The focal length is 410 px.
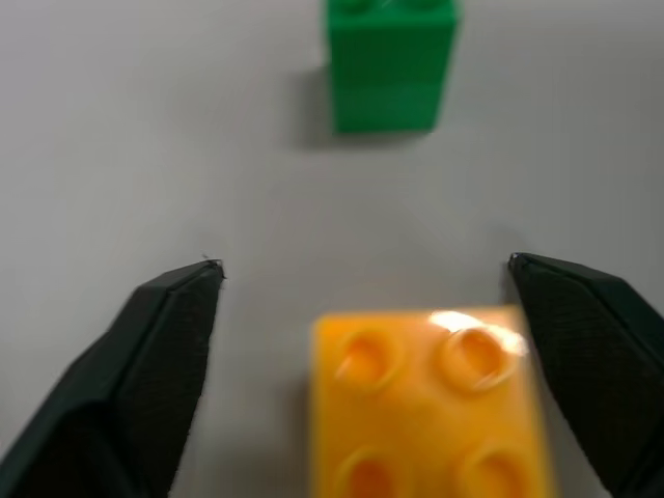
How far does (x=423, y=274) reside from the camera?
98mm

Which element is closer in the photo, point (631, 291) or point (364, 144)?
point (631, 291)

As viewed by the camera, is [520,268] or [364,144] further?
[364,144]

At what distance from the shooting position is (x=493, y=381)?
6.2cm

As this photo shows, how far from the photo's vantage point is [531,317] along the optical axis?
8.8cm

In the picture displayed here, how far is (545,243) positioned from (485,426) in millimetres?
58

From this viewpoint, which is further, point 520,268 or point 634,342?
point 520,268

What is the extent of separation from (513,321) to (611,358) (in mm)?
18

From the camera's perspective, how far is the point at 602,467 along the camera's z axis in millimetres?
68

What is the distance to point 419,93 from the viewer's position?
104 millimetres

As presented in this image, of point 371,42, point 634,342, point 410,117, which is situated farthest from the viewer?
point 410,117

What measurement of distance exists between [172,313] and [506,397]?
0.055 meters

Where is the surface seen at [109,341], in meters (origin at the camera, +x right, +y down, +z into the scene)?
(-0.034, 0.014, 0.062)

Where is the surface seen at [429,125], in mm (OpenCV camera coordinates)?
(27, -35, 114)

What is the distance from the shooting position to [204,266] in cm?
9.0

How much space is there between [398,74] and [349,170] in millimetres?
27

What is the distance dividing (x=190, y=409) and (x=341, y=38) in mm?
82

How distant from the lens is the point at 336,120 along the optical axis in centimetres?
11.2

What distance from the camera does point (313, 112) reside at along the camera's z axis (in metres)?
0.121

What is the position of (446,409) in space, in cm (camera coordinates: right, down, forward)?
(1.7, 2.4, 6.1)

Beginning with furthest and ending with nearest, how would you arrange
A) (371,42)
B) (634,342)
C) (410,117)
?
(410,117) > (371,42) > (634,342)

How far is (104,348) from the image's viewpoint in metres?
0.061
